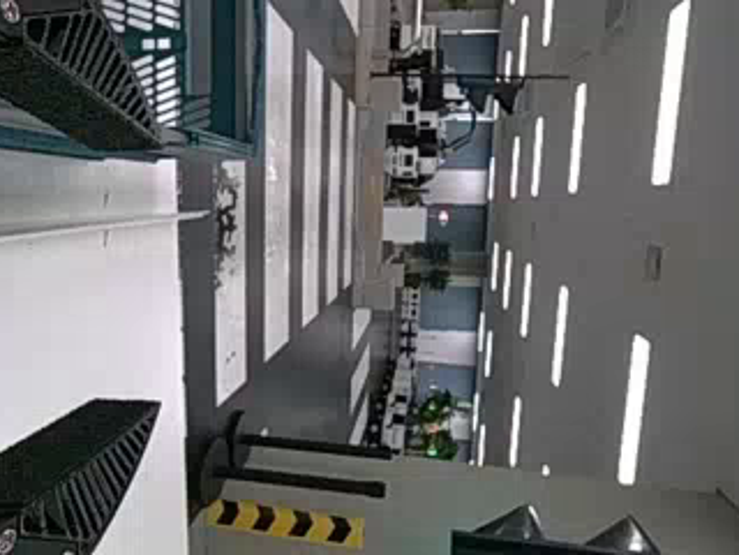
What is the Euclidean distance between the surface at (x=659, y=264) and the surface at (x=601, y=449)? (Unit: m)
1.889 meters or so.

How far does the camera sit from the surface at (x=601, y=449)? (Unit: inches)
184.4 inches, roughly.

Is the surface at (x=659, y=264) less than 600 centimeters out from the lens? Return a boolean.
True

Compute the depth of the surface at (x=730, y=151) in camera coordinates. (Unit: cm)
Roughly 299.1 centimeters.

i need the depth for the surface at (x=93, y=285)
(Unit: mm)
455 millimeters.

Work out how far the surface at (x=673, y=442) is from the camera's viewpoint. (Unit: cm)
Depth: 342.7 centimeters.

